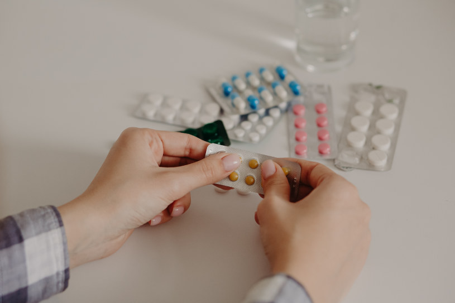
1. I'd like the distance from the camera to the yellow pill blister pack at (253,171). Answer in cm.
59.4
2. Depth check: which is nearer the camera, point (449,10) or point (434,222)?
point (434,222)
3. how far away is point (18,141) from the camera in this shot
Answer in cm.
67.7
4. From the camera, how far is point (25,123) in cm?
69.7
